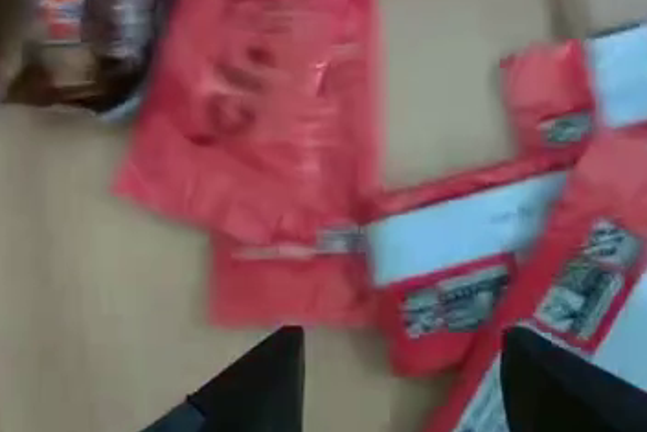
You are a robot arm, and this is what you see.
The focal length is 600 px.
Copying the photo's arrangement of the brown bar at <13, 4> and the red packets at <600, 271> onto a shelf, which side would the red packets at <600, 271> occupy, left or right?
a: right b: left
a
With image rows numbered from the top starting at zero, is the row number of the brown bar at <13, 4> smaller than that of the red packets at <600, 271>?
a: no b: yes
b
Would moving the red packets at <600, 271> a bit to the right, as the camera sees it, bring it sideways closer to the brown bar at <13, 4>?
a: yes b: no
b
